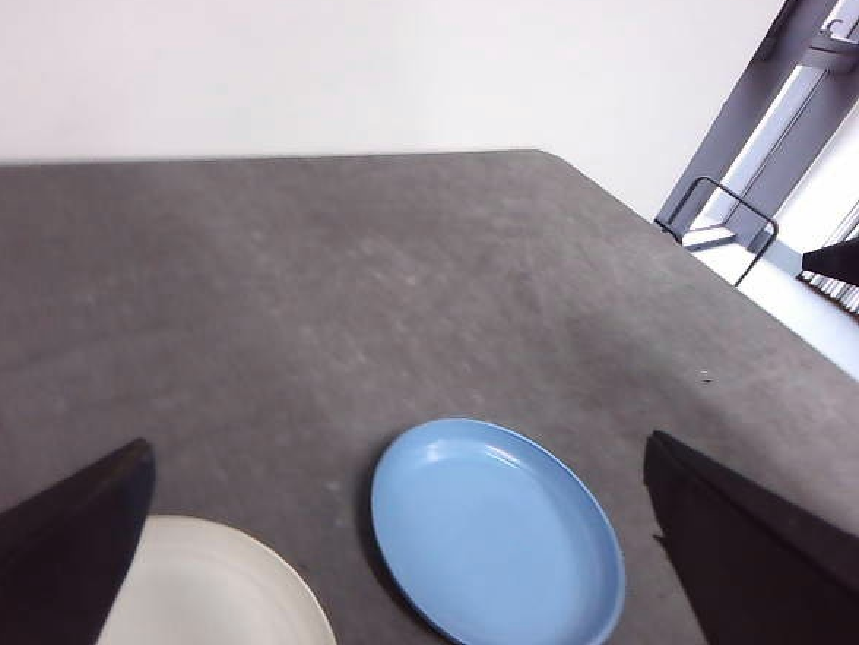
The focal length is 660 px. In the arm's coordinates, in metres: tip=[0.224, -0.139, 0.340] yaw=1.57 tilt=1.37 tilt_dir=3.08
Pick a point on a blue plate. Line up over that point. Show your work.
Blue plate: at (497, 541)
Spot straight below the gripper: below the picture
Error right in the picture ≈ 0.158 m
Error up in the picture ≈ 0.238 m
Picture right, in the arm's axes = (cos(yaw), sin(yaw)) = (cos(1.57), sin(1.57)) = (0.001, 1.000)
Picture up, in the arm's axes = (-sin(yaw), cos(yaw)) = (-1.000, 0.001)
Move = error right × picture right + error up × picture up = 0.158 × (0.001, 1.000) + 0.238 × (-1.000, 0.001) = (-0.238, 0.158) m
Goal = tip + move = (0.224, -0.139) + (-0.238, 0.158) = (-0.014, 0.019) m
Distance to move = √((-0.238)² + 0.158²) = 0.286 m
Lined up already (within 0.02 m)? 0.286 ≥ 0.02, so no
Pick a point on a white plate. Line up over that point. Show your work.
White plate: at (205, 585)
Spot straight below the gripper: below the picture
Error right in the picture ≈ -0.045 m
Error up in the picture ≈ 0.165 m
Picture right, in the arm's axes = (cos(yaw), sin(yaw)) = (cos(1.57), sin(1.57)) = (0.001, 1.000)
Picture up, in the arm's axes = (-sin(yaw), cos(yaw)) = (-1.000, 0.001)
Move = error right × picture right + error up × picture up = -0.045 × (0.001, 1.000) + 0.165 × (-1.000, 0.001) = (-0.165, -0.045) m
Goal = tip + move = (0.224, -0.139) + (-0.165, -0.045) = (0.059, -0.184) m
Distance to move = √((-0.165)² + (-0.045)²) = 0.171 m
Lined up already (within 0.02 m)? 0.171 ≥ 0.02, so no
